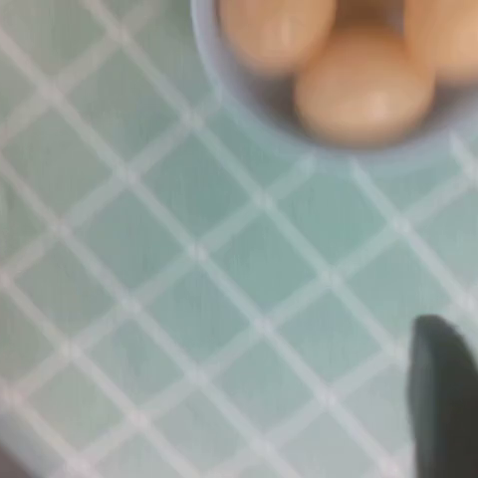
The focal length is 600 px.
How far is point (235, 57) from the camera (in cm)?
22.8
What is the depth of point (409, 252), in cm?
27.6
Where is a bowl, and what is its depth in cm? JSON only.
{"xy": [259, 102], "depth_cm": 23.3}
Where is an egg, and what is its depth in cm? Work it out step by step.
Pixel: (363, 94)
Edge pixels: (322, 137), (405, 47)
Size in pixels = √((405 − 322)² + (137 − 47)²) = 122 px
Actual size ≈ 4.4 cm
Distance = focal length × actual size ÷ size in pixels = 600 × 4.4 ÷ 122 = 21.6 cm
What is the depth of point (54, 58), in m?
0.268
